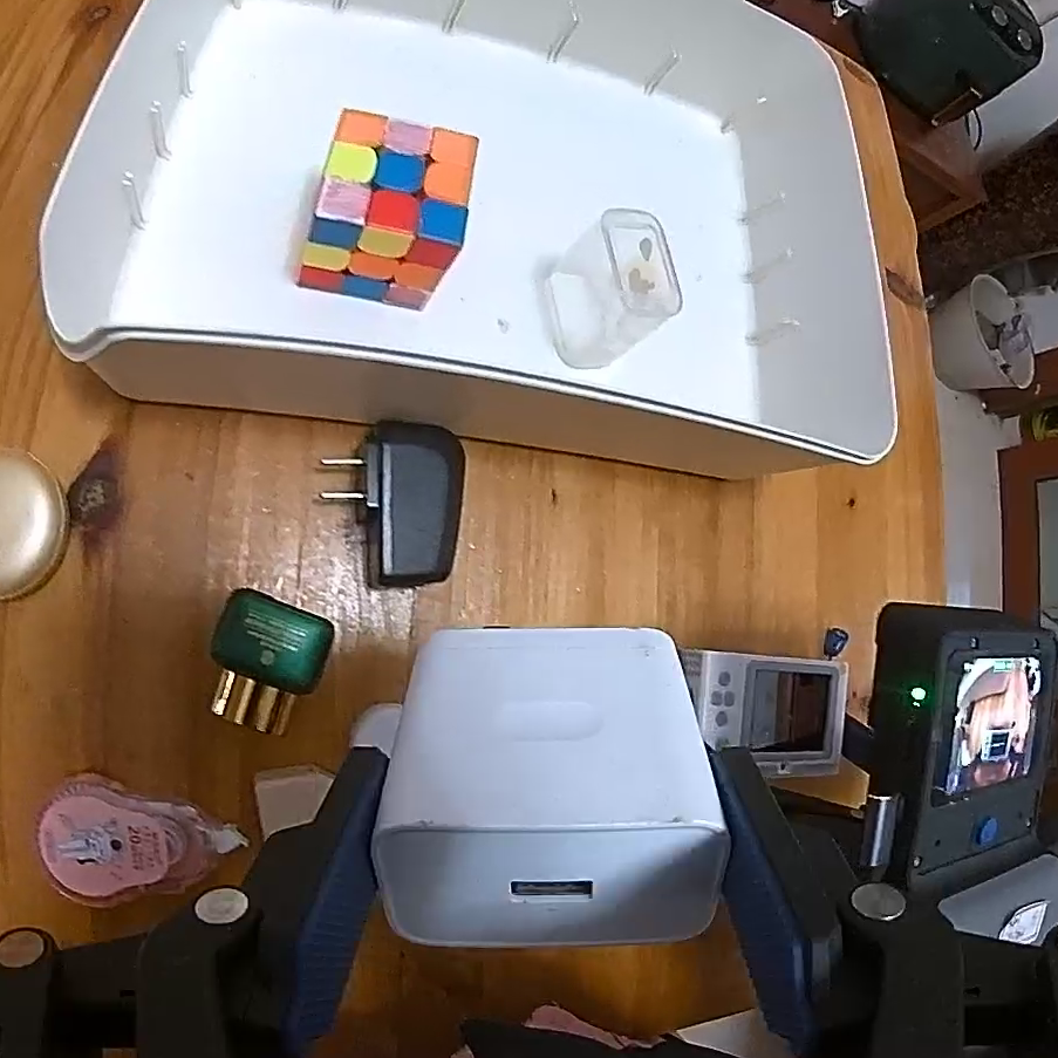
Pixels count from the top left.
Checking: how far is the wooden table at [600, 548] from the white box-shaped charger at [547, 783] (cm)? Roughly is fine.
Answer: roughly 20cm
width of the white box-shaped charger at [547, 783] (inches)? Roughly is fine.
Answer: Close to 2in.
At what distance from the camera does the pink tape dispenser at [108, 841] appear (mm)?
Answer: It's about 200mm away.
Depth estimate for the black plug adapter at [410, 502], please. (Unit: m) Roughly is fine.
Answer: It's 0.24m away.
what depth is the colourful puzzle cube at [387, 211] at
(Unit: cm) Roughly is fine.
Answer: It's about 21cm away.
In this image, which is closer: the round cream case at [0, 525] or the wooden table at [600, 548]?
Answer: Going with the round cream case.
